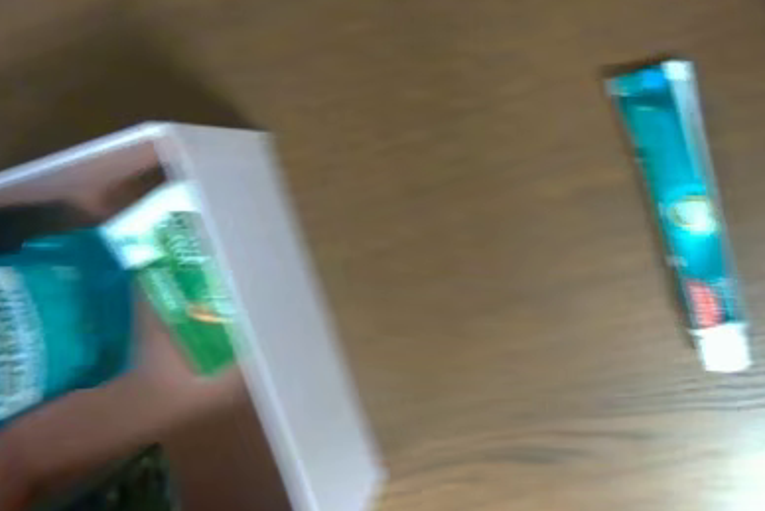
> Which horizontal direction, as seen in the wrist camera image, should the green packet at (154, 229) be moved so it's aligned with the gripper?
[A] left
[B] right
[B] right
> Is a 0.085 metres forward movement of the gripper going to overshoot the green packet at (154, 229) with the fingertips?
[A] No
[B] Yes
[A] No
